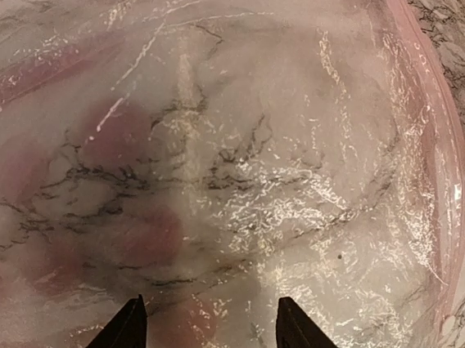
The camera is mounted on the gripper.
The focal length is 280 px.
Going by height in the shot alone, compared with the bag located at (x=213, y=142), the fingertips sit lower.
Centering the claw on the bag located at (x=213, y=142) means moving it 0 centimetres to the right and 5 centimetres up.
